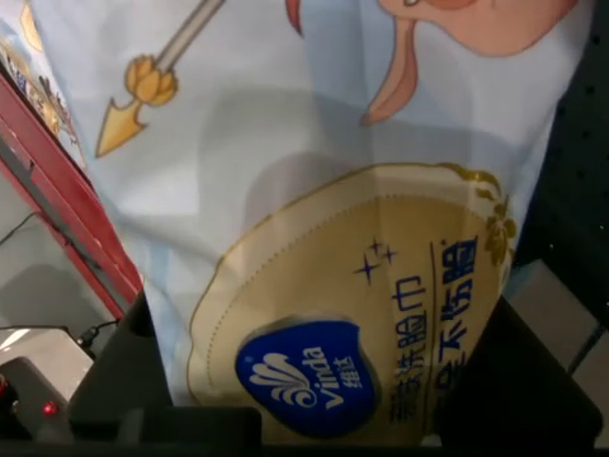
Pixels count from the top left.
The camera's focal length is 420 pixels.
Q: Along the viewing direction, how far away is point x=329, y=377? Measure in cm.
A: 7.0
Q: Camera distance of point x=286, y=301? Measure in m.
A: 0.063
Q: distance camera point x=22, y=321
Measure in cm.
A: 105.7
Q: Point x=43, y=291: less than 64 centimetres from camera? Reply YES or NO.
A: NO.
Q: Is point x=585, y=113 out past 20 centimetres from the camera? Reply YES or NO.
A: YES.
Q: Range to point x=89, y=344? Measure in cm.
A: 101.1
